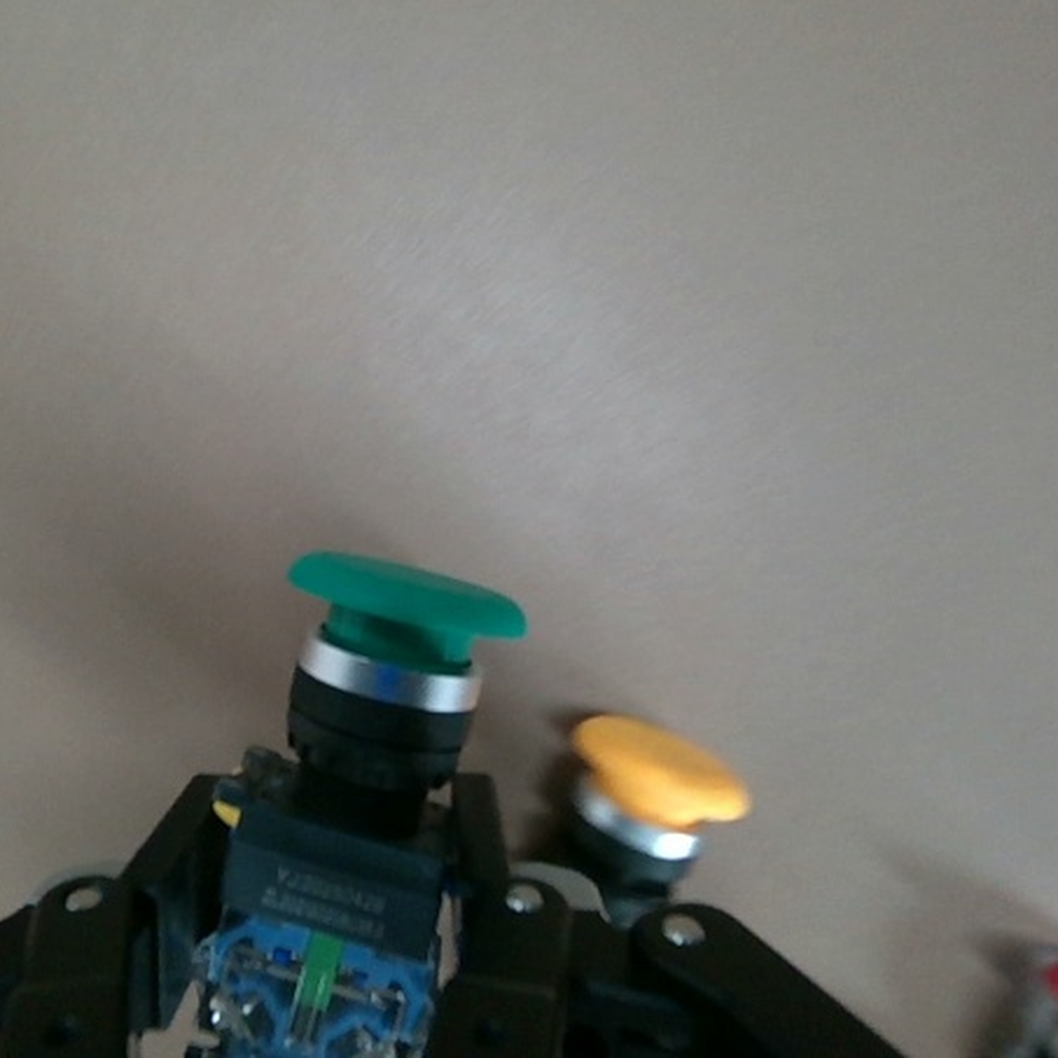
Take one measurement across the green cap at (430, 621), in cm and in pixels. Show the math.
True size ≈ 3.0 cm
Edge pixels: (318, 597), (505, 637)
Apparent size = sqrt((505 - 318)^2 + (637 - 597)^2) = 191 px
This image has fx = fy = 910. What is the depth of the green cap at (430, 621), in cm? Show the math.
Distance = focal length * true size / apparent size = 910 * 3.0 / 191 = 14.3 cm
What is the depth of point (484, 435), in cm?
21.6
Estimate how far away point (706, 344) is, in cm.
21.4
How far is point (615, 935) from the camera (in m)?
0.12
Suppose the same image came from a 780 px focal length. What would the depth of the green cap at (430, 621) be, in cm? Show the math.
Distance = focal length * true size / apparent size = 780 * 3.0 / 191 = 12.3 cm
